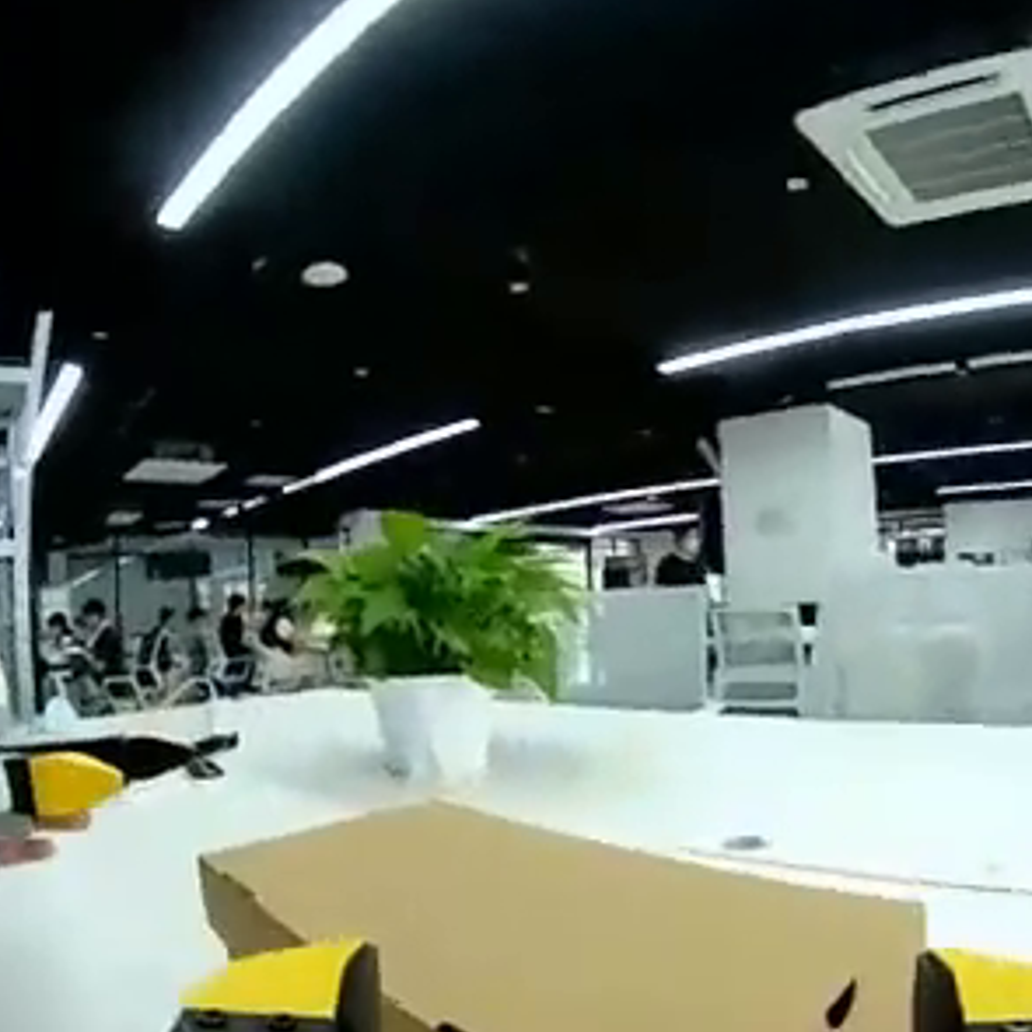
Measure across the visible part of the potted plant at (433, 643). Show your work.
Real span ≈ 26.8 cm
Opposite edges: (371, 687), (548, 562)
Apparent span = sqrt((548 - 371)^2 + (687 - 562)^2) = 217 px
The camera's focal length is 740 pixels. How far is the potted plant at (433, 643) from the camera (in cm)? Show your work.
Depth = focal length * real span / apparent span = 740 * 26.8 / 217 = 91.4 cm
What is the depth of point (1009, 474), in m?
5.40
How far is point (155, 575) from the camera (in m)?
5.16
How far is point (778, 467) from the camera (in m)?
6.07
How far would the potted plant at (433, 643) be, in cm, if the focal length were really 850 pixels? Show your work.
Depth = focal length * real span / apparent span = 850 * 26.8 / 217 = 105.0 cm
